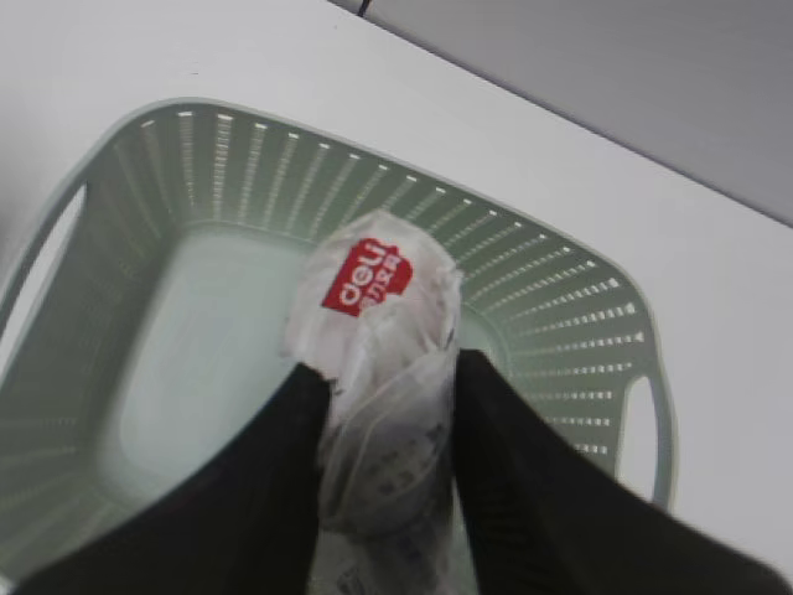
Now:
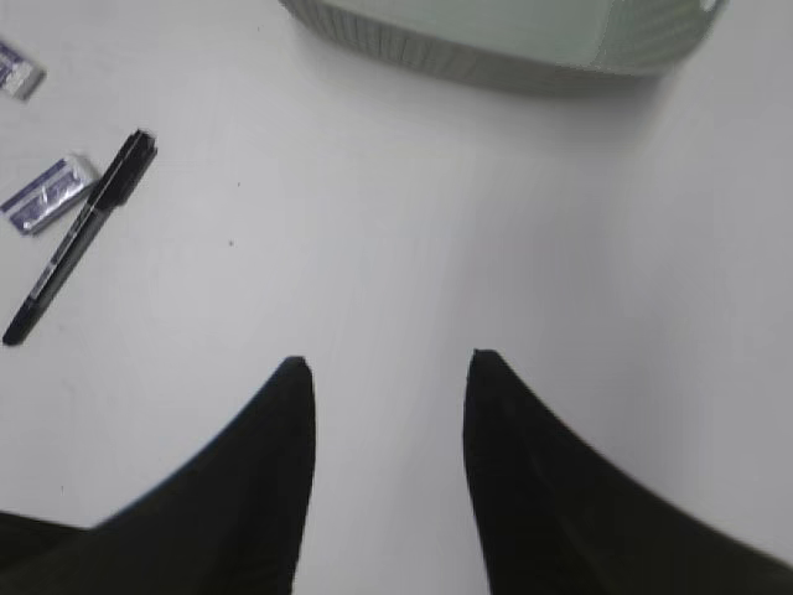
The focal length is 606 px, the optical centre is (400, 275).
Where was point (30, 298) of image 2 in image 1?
out of view
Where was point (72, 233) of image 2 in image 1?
out of view
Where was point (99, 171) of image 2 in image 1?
out of view
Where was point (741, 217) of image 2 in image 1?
out of view
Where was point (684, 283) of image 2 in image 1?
out of view
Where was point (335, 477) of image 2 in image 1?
out of view
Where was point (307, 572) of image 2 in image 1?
out of view
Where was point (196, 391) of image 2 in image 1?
out of view
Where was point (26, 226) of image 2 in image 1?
out of view
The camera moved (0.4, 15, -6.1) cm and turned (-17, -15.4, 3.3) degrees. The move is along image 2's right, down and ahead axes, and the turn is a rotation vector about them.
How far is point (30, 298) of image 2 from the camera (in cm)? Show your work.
Match in image 1: out of view, so can't triangulate
Depth by eye ≈ 32.5 cm
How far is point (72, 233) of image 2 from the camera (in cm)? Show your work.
Match in image 1: out of view, so can't triangulate
Depth by eye ≈ 32.3 cm
